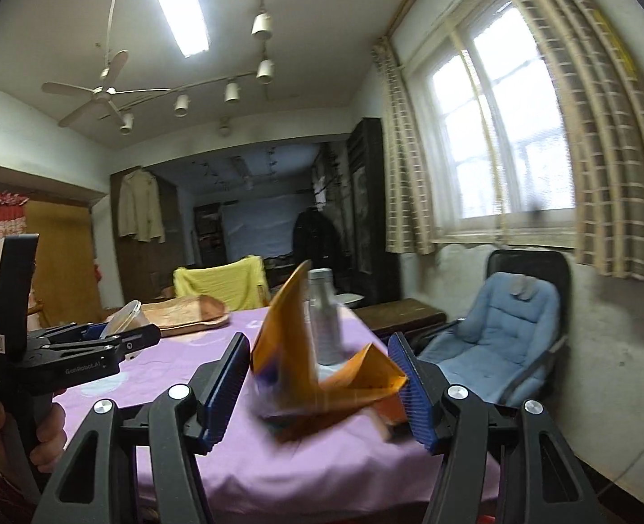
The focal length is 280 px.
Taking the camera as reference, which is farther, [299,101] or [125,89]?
[299,101]

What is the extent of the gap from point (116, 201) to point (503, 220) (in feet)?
10.457

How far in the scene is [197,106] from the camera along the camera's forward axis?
206.4 cm

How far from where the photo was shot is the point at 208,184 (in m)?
4.069

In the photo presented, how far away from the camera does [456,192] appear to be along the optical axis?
144.1 centimetres

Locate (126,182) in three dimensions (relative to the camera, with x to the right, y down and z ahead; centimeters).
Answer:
(-196.5, -81.0, 219.8)

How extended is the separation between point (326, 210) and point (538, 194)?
7.488 feet

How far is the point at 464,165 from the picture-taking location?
4.360 ft

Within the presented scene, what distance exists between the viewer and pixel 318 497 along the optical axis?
0.798 feet

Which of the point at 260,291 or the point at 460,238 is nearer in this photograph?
the point at 460,238

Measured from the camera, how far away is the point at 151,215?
2.320 m

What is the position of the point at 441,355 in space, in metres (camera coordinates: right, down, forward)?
(0.499, 0.387, 1.032)

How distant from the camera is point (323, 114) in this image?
266.0cm

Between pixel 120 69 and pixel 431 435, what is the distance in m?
2.210

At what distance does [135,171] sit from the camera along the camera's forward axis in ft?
7.368

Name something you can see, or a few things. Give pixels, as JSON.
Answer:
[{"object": "orange carton", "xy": [282, 343]}]

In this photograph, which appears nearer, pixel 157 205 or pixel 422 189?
pixel 422 189

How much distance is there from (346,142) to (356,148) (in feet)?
1.152
